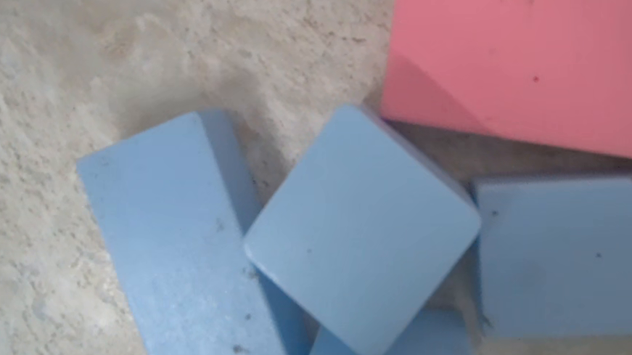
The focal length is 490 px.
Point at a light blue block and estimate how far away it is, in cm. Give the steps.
Location: (366, 226)
Opposite edges: (300, 305), (422, 155)
Size in pixels = sqrt((422 - 300)^2 + (305 - 155)^2) = 193 px
Real size: about 3.2 cm
Depth = focal length * real size / size in pixels = 490 * 3.2 / 193 = 8.1 cm
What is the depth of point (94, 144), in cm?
11.7
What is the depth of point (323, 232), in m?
0.085
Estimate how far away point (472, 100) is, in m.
0.094
